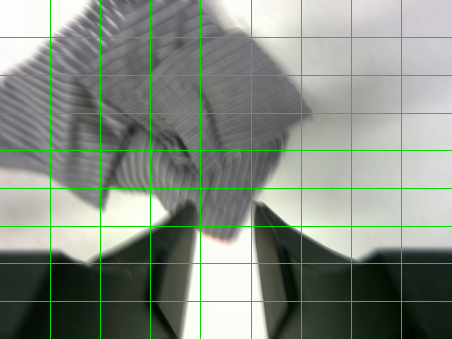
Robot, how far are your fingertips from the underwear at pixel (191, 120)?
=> Something like 7.4 cm.
